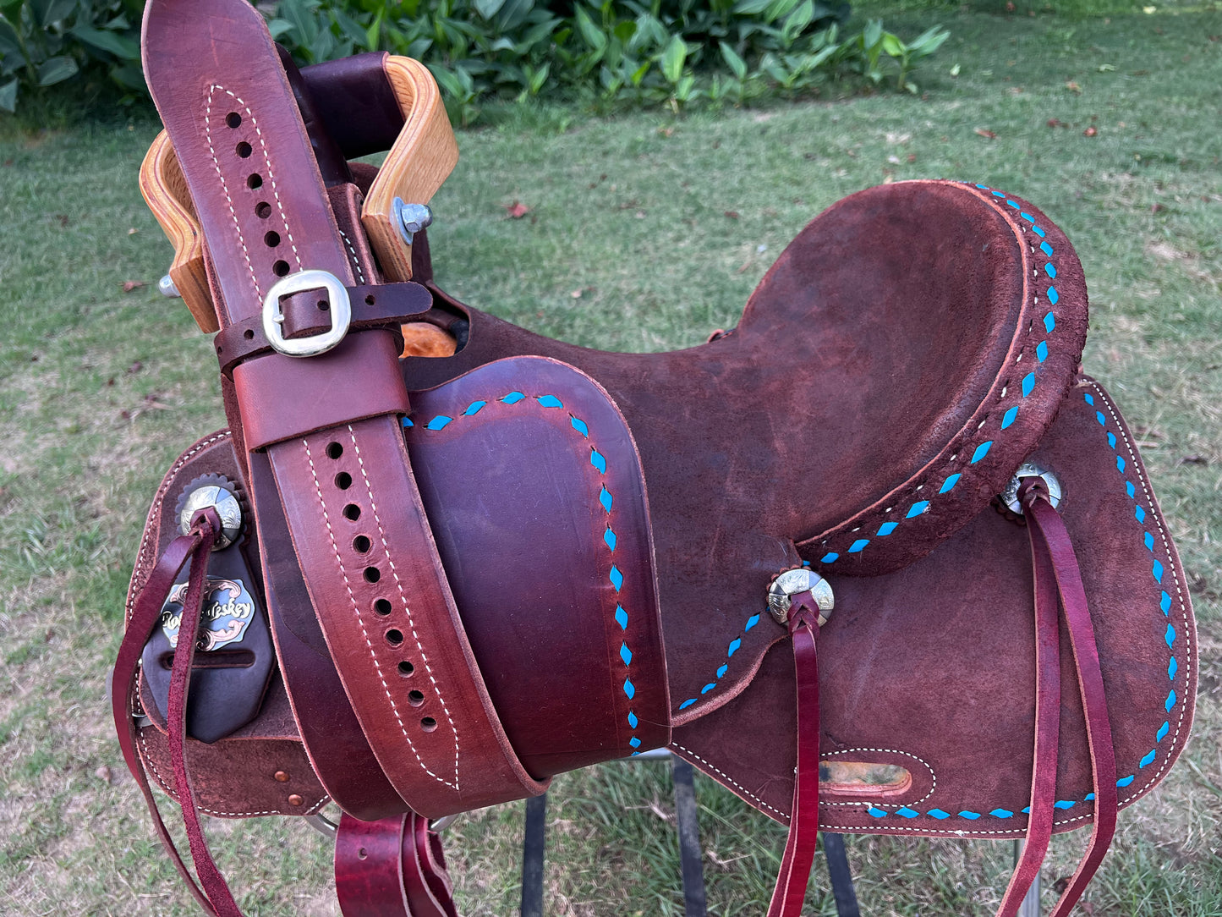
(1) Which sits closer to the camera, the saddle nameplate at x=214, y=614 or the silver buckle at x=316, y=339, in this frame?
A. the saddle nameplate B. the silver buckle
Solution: B.
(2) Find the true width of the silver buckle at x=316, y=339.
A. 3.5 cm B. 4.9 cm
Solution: B.
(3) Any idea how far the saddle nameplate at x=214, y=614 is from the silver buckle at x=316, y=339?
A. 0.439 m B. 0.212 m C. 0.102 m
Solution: B.
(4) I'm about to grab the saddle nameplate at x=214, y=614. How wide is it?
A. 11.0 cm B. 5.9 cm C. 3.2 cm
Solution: B.
